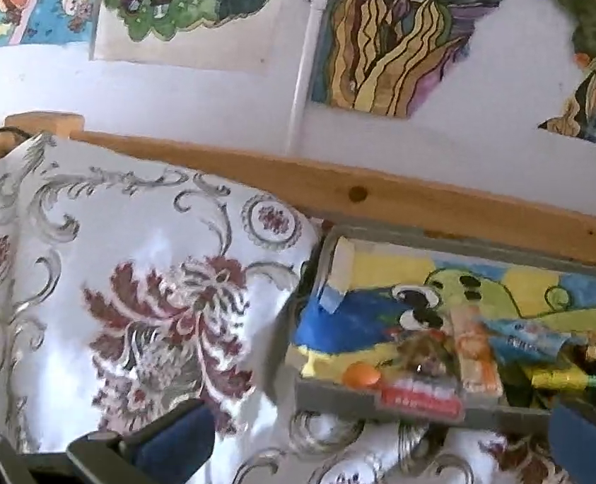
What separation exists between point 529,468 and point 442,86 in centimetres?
44.7

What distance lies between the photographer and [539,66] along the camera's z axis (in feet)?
1.89

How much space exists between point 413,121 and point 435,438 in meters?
0.39

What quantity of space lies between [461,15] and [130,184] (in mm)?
426

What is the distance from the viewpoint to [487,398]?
0.37 meters

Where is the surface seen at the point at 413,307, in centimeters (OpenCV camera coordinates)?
(11.8, 6.7, 52.3)

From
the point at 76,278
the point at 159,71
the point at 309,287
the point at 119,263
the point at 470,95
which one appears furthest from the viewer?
the point at 159,71

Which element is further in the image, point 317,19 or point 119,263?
point 317,19

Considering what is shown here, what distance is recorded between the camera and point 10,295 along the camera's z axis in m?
0.36

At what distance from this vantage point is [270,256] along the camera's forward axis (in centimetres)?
49.4

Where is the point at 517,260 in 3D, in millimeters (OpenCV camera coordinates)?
(256, 20, 575)

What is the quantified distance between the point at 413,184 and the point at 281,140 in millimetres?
178

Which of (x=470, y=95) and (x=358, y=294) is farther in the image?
(x=470, y=95)

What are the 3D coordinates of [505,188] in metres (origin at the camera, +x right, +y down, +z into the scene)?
(0.259, -0.071, 0.623)

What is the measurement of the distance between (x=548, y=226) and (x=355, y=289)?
24.2 centimetres

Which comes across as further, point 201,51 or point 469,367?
point 201,51

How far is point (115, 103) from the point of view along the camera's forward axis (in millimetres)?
672

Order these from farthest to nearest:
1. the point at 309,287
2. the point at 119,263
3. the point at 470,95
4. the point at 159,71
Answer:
1. the point at 159,71
2. the point at 470,95
3. the point at 309,287
4. the point at 119,263

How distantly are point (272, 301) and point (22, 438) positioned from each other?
248 millimetres

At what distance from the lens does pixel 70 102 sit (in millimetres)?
683

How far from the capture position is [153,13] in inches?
24.90

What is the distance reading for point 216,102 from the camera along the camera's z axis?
0.65 metres

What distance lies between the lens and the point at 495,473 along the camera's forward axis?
349 millimetres
